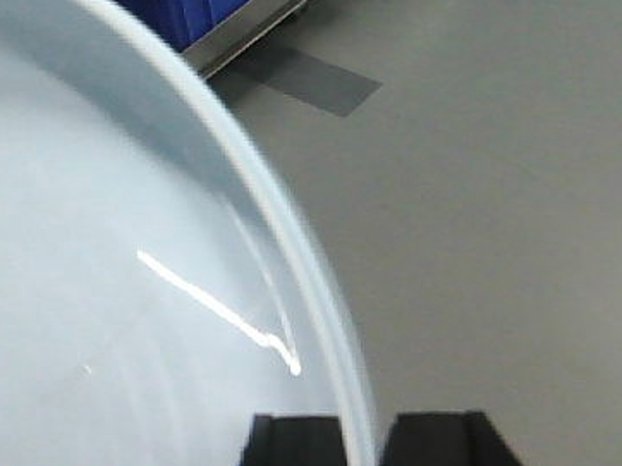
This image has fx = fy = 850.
The range from the camera to the point at [413, 324] is 146 cm.
The photo places the point at [91, 257] at a depth of 15 cm.
When the point at [105, 50] and the point at [600, 403] are compared by camera distance, the farther is the point at [600, 403].
The point at [409, 124] sits 176 cm from the camera.
